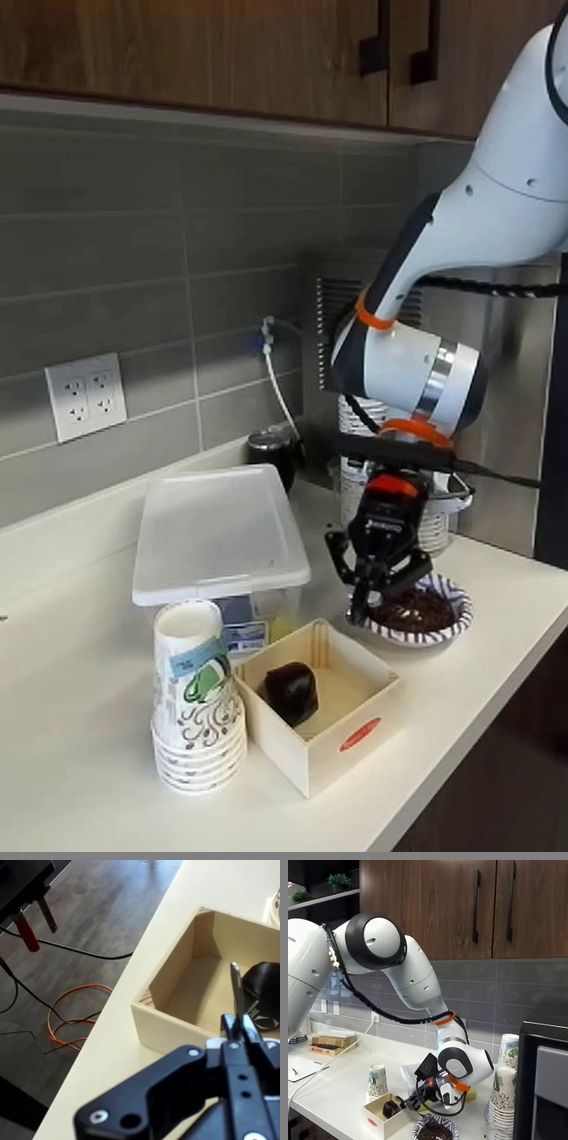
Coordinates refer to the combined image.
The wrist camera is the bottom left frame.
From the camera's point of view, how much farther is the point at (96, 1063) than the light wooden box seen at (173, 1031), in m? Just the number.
0.050
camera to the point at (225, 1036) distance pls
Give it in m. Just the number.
0.142
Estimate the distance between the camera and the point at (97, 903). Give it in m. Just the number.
1.727
